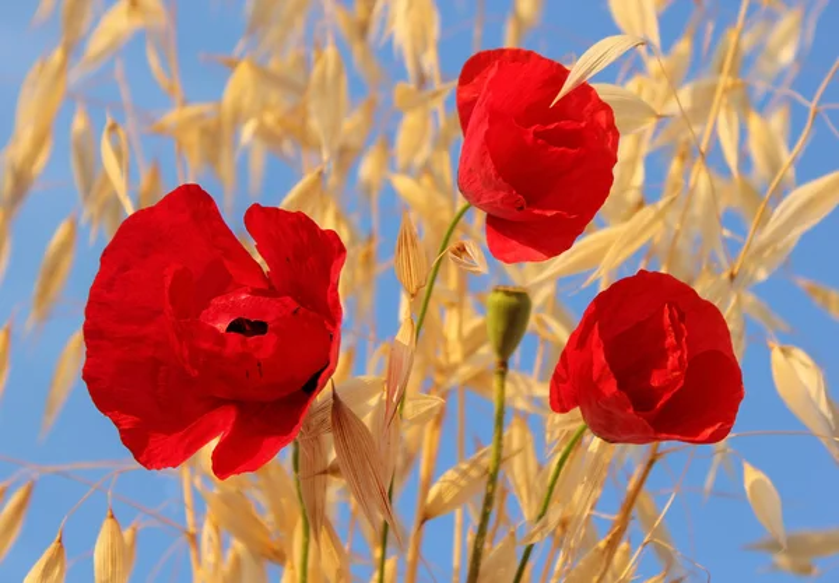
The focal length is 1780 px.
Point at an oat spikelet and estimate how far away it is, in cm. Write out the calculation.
Position in the image: (361, 464)
Edge pixels: (333, 392), (395, 531)
Span in pixels = √((395 − 333)² + (531 − 392)²) = 152 px
True span ≈ 3.3 cm
Depth = focal length × true span / span in pixels = 1780 × 3.3 / 152 = 38.6 cm
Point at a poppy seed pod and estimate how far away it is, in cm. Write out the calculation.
Position in the image: (506, 319)
Edge pixels: (502, 361), (511, 288)
Span in pixels = √((511 − 502)² + (361 − 288)²) = 74 px
True span ≈ 1.8 cm
Depth = focal length × true span / span in pixels = 1780 × 1.8 / 74 = 43.3 cm
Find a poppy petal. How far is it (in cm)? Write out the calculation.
Position in the image: (141, 325)
Edge pixels: (141, 462), (181, 188)
Span in pixels = √((181 − 141)² + (462 − 188)²) = 277 px
True span ≈ 6.0 cm
Depth = focal length × true span / span in pixels = 1780 × 6.0 / 277 = 38.6 cm
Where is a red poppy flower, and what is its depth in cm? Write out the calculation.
Position in the image: (211, 330)
Edge pixels: (147, 467), (270, 210)
Span in pixels = √((270 − 147)² + (467 − 210)²) = 285 px
True span ≈ 6.1 cm
Depth = focal length × true span / span in pixels = 1780 × 6.1 / 285 = 38.1 cm
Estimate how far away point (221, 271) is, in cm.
39.6
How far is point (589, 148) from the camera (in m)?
0.41
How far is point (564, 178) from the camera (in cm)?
40.9
